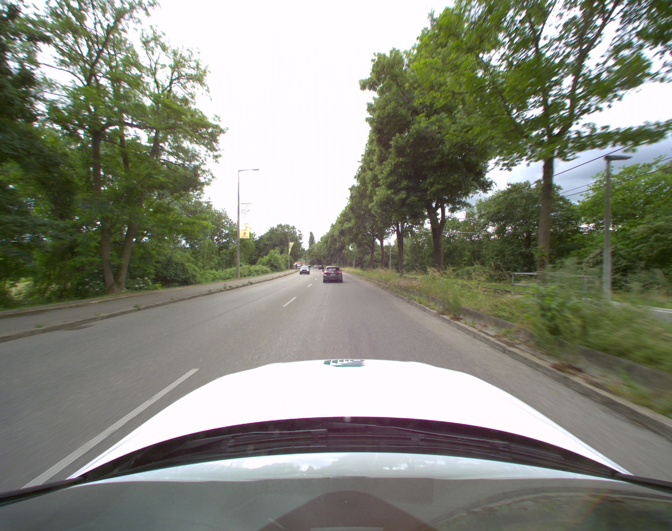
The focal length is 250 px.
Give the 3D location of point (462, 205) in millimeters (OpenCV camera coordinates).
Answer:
(5023, -2369, 10383)

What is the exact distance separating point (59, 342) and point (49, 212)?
407 inches

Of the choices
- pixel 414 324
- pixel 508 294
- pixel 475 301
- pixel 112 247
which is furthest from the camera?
pixel 112 247

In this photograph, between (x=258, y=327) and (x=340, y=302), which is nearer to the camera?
(x=258, y=327)

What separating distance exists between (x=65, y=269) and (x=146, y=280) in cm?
341

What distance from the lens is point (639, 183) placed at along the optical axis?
18.7 m

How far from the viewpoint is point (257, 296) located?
13.2m

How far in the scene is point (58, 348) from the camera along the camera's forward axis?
15.8 feet

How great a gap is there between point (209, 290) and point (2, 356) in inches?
387

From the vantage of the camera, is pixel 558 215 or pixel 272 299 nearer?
pixel 272 299

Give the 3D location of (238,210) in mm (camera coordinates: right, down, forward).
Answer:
(-10450, -5397, 25610)

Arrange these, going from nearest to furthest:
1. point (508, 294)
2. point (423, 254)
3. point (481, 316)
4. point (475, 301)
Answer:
1. point (508, 294)
2. point (481, 316)
3. point (475, 301)
4. point (423, 254)

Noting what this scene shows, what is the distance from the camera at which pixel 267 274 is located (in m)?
37.6

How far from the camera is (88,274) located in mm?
11738

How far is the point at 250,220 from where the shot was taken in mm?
26261

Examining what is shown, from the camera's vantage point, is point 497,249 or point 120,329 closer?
point 120,329

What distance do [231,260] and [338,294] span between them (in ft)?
143

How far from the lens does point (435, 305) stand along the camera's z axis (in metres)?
7.97

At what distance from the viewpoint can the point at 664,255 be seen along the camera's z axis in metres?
18.3

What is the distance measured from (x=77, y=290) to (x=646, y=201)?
37.9 m

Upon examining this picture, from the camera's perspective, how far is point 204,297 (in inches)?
492

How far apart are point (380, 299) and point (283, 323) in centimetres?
580

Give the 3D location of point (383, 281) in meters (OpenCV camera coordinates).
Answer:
(3.12, 1.30, 18.52)
